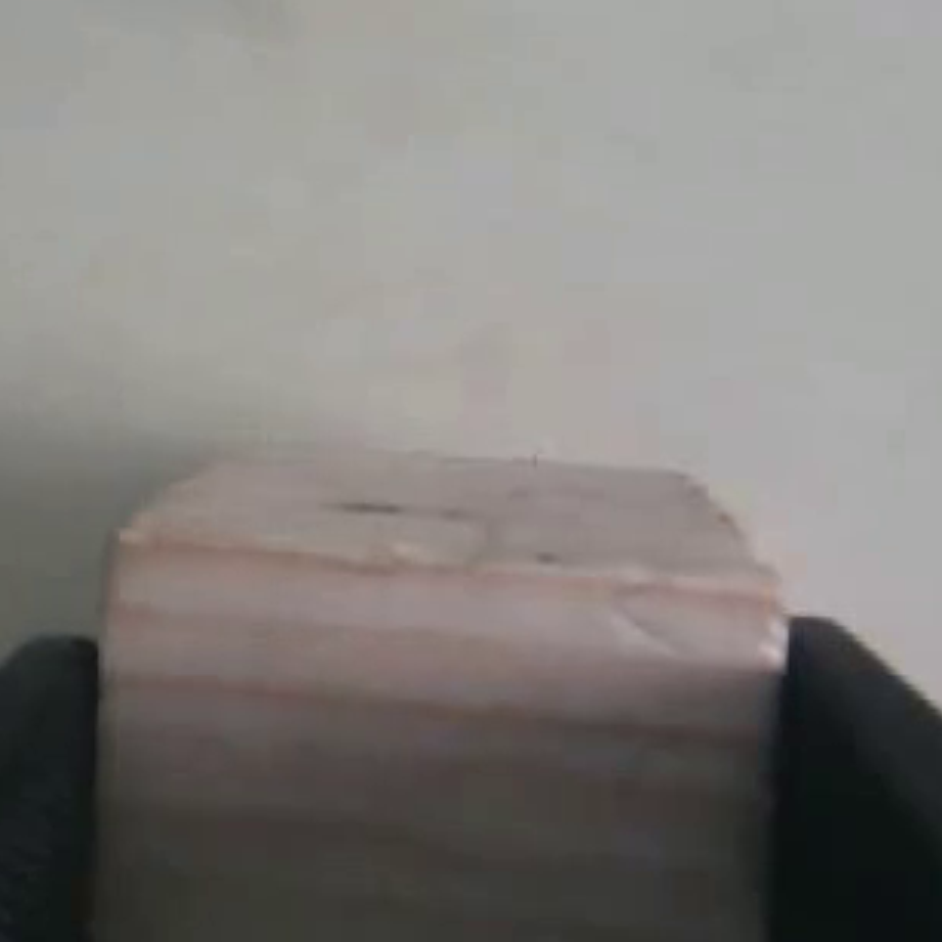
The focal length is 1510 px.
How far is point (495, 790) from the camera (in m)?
0.116
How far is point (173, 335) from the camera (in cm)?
38.0
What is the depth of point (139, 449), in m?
0.379
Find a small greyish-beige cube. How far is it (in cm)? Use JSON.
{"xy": [437, 716], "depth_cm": 11.6}
